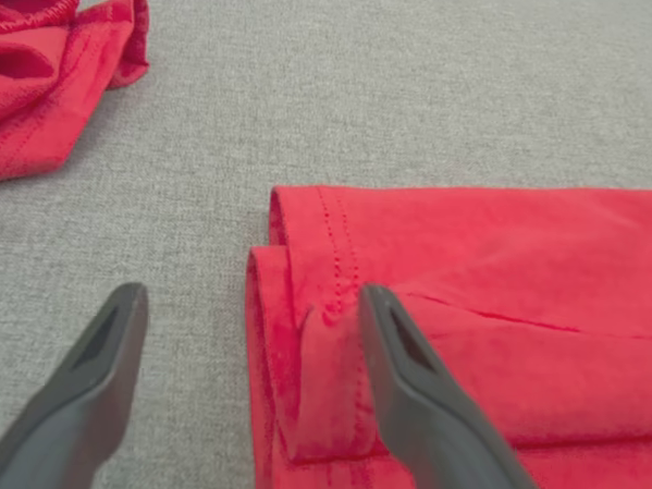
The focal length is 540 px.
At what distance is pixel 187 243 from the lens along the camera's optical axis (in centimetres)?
16.1

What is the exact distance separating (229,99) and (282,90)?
0.079 feet

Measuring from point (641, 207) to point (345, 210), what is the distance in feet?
0.321

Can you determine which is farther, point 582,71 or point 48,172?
point 582,71

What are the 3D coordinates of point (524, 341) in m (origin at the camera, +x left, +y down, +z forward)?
(-0.045, 0.022, 0.130)

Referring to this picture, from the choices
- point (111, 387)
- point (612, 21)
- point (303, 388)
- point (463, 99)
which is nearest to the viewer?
point (111, 387)

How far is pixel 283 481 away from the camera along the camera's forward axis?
0.368ft

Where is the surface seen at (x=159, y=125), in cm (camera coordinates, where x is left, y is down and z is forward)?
(6.3, -4.5, 19.5)

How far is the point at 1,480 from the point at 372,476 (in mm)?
80

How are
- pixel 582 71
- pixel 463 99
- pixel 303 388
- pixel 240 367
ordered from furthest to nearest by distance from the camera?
1. pixel 582 71
2. pixel 463 99
3. pixel 240 367
4. pixel 303 388

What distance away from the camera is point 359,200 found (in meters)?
0.162

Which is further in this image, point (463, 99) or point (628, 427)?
point (463, 99)

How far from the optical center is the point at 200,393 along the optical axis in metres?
0.134

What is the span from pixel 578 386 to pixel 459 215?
0.193ft

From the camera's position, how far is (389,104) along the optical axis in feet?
0.760

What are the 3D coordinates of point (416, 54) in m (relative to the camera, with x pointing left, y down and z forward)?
(-0.042, -0.090, 0.267)

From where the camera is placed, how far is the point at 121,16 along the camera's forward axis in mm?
197

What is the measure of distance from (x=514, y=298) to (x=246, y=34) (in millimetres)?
179

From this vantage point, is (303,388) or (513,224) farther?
(513,224)

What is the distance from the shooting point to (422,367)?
8.7 cm

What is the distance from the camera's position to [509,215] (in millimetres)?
171

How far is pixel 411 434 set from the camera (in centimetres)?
8.1

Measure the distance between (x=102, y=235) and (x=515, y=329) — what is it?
0.117m
